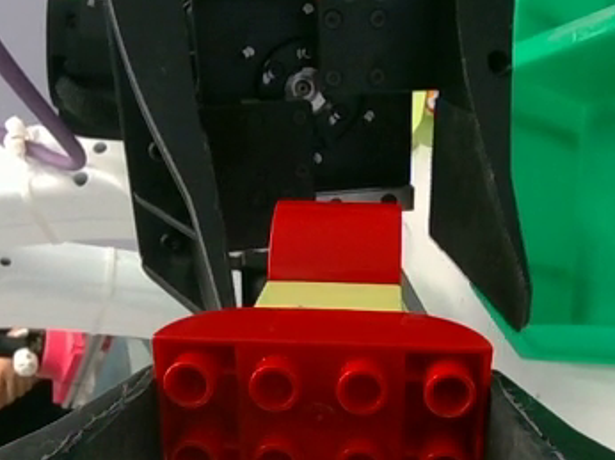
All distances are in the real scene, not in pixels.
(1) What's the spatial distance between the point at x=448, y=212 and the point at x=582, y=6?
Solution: 301 millimeters
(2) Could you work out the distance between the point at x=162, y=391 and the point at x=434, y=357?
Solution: 51 millimeters
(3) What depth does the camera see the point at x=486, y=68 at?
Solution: 211 millimeters
